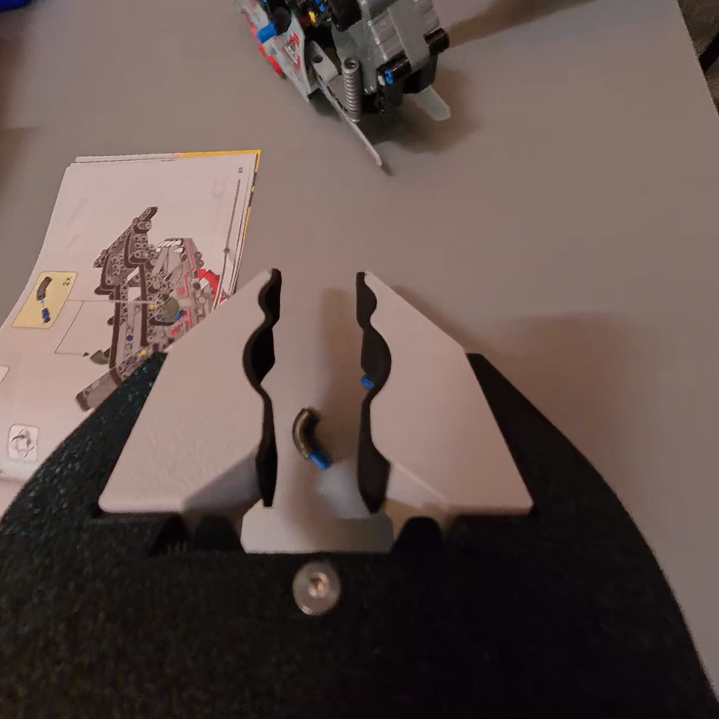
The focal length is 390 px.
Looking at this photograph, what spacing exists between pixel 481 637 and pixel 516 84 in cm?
24.0

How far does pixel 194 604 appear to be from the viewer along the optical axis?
50 mm

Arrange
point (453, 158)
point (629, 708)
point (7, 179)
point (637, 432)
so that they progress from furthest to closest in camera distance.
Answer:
point (7, 179), point (453, 158), point (637, 432), point (629, 708)

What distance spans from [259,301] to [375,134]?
143mm

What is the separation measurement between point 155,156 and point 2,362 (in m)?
0.141

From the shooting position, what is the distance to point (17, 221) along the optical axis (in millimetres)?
217

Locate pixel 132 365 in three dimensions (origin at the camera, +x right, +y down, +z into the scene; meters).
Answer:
(-0.108, 0.002, 0.176)

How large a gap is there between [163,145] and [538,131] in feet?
0.690

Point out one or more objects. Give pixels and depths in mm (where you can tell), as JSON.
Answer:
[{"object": "open instruction booklet", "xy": [135, 305], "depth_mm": 194}, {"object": "loose blue pin", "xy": [366, 381]}]

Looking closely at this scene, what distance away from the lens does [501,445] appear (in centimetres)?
7.9

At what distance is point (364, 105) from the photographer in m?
0.175

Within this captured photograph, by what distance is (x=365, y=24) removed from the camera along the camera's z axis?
0.422ft

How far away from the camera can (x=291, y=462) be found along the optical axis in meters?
0.176

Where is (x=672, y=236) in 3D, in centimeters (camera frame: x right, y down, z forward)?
(13.2, -5.5, 17.8)

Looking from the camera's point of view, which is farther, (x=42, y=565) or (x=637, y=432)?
(x=637, y=432)

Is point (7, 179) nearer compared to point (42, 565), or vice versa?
point (42, 565)

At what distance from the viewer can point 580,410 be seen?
0.555ft

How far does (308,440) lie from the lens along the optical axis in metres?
0.172
